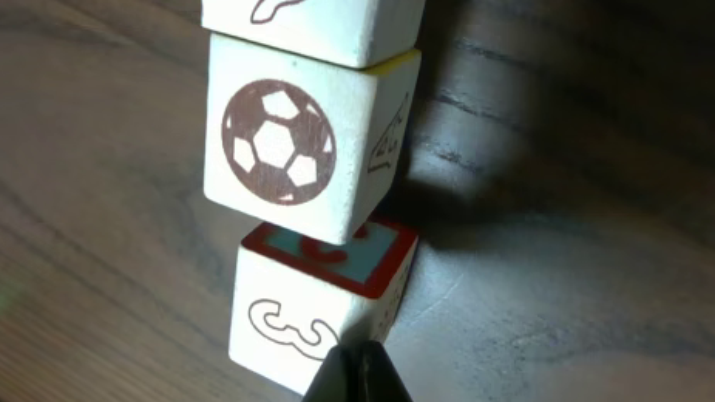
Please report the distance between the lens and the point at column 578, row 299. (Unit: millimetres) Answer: 106 millimeters from the camera.
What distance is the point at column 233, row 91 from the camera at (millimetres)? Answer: 81 millimeters, roughly.
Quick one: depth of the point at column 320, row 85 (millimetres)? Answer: Looks like 76 millimeters.
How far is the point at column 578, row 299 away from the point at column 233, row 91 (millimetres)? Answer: Estimated: 81 millimeters.
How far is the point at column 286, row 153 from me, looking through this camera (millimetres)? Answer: I'd say 82 millimeters.
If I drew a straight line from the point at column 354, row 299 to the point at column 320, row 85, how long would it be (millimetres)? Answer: Roughly 38 millimeters in a straight line.
